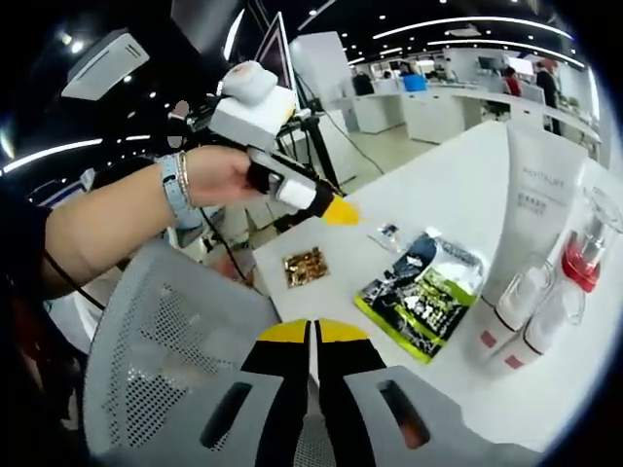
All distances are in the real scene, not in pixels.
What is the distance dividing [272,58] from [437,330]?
602 millimetres

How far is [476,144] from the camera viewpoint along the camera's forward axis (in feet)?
1.47

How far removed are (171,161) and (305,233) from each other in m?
0.26

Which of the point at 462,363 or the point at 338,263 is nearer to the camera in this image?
the point at 462,363

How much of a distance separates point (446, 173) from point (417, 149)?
2369mm

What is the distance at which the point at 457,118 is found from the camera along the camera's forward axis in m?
1.78

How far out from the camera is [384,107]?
9.478 ft

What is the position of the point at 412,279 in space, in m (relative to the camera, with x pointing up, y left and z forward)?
(-0.059, -0.117, 0.220)

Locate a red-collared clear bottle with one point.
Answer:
(581, 255)

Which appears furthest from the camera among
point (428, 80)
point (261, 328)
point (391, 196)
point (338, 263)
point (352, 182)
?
point (428, 80)

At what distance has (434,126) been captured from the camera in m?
2.10

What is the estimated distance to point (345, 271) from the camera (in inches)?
10.69

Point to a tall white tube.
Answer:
(533, 209)

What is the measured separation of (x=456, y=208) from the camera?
0.937 feet

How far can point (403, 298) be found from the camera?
0.678 ft

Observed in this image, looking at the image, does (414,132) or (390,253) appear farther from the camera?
(414,132)

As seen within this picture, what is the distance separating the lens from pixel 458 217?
0.880 ft

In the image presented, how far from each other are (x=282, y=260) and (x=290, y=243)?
41 mm

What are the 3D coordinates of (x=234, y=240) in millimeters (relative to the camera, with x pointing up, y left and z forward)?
(-93, 677, 1657)
